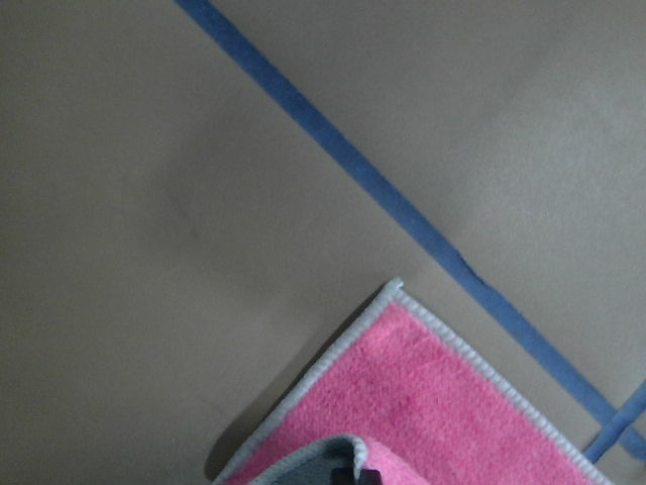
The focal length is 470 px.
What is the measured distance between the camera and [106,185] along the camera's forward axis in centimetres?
19.4

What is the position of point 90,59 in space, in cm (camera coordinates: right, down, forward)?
(-9.5, -7.6, 19.1)

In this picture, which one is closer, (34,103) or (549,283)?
(34,103)

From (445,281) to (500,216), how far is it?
0.038 metres

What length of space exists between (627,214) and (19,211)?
10.41 inches

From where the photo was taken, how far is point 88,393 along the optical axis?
197 mm

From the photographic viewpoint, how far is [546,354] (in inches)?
8.43

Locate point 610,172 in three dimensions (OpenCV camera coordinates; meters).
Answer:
(0.130, -0.033, 0.213)

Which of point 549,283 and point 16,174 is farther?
point 549,283

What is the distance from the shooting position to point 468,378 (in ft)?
0.682

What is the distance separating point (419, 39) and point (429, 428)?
170mm

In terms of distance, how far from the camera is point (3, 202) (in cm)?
19.1

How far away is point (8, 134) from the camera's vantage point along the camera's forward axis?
0.190 metres

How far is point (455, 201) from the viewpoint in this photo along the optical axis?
0.207 metres

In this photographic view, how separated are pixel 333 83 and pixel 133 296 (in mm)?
123

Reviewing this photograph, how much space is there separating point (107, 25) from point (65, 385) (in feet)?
0.491

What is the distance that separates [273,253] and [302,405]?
67 millimetres

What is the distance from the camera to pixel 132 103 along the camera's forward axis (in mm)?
193

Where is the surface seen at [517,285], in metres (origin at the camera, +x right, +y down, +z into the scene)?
(0.087, 0.018, 0.212)

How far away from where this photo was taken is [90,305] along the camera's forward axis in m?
0.196
